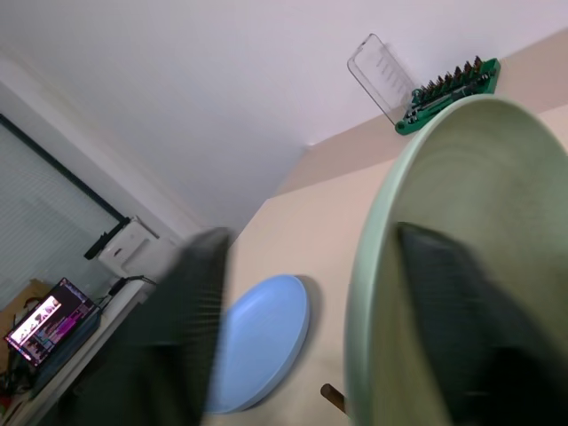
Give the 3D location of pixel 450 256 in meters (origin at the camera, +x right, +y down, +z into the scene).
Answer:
(0.038, 0.010, 0.077)

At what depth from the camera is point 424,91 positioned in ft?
2.049

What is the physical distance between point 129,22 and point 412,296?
3.533 ft

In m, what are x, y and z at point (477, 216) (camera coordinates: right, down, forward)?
(0.085, 0.002, 0.150)

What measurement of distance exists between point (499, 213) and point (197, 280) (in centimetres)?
14.1

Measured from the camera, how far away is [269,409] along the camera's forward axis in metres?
0.362

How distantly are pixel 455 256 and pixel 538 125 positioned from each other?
0.371 ft

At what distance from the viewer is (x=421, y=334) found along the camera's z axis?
0.079m

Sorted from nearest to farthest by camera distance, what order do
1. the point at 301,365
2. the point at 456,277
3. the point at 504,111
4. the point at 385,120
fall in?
the point at 456,277 < the point at 504,111 < the point at 301,365 < the point at 385,120

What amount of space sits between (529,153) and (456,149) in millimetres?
44

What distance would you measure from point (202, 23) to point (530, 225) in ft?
2.754

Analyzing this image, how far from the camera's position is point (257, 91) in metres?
0.880

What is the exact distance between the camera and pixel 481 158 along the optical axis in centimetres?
14.6

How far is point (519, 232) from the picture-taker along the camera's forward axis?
15.9 centimetres

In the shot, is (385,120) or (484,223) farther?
(385,120)

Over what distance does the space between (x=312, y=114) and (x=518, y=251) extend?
733 millimetres

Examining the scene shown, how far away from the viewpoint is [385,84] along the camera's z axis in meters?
0.638

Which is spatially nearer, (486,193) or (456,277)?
(456,277)

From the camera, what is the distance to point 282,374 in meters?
0.373

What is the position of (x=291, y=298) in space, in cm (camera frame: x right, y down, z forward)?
(1.6, 11.5, 46.7)

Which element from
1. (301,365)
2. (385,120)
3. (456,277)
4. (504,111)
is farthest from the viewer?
(385,120)

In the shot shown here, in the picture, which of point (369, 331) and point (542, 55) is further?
point (542, 55)

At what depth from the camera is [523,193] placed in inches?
6.21
